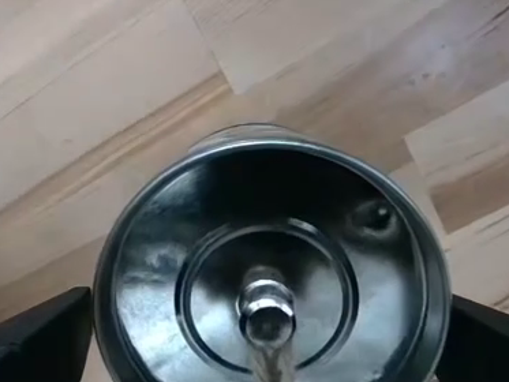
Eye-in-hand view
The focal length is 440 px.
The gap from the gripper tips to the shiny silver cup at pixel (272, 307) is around 0.03 meters.
